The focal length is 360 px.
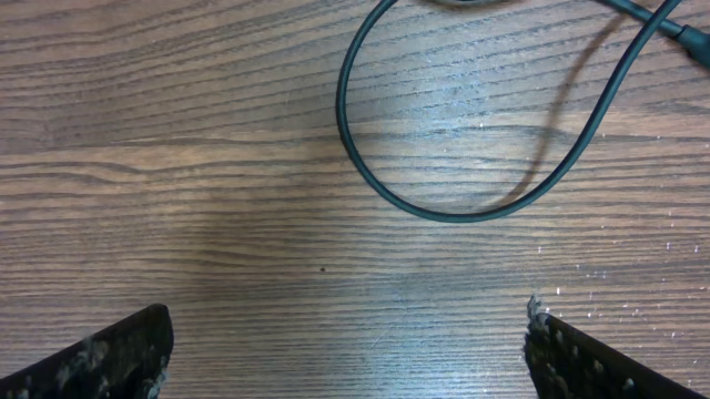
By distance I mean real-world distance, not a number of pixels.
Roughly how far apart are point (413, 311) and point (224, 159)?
11.6 cm

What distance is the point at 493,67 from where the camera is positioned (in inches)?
6.21

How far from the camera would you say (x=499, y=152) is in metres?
0.163

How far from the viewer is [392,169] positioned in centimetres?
16.6

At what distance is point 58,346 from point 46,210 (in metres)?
0.072

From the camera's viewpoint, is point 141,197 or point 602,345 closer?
point 602,345

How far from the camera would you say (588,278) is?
0.555ft

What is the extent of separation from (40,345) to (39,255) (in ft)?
0.160

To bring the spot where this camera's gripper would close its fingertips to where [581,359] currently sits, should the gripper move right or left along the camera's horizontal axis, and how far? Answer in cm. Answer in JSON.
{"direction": "right", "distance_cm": 4.8}

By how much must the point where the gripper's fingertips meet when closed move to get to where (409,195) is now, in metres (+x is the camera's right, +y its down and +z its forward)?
(0.026, -0.036, 0.072)

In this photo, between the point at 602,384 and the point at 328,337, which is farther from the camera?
the point at 328,337

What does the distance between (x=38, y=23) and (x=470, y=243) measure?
224 mm

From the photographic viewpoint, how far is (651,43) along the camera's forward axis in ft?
0.506

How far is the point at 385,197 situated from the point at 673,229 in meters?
0.134

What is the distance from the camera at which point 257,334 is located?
0.180 meters

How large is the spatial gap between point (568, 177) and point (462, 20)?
0.279 feet

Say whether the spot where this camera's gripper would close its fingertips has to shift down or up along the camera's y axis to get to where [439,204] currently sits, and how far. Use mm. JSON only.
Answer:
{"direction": "up", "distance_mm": 32}

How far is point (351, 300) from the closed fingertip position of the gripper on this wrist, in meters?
0.082

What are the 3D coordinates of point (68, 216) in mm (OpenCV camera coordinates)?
(-142, 8, 176)

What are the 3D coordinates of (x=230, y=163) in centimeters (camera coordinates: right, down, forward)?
(-5.9, -1.7, 16.9)

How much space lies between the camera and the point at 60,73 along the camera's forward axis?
0.167 meters

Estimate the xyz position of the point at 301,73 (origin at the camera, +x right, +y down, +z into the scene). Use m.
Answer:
(-0.025, -0.057, 0.162)

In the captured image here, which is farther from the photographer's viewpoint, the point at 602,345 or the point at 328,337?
the point at 328,337

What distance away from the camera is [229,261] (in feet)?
0.576

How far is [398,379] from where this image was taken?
18.0cm
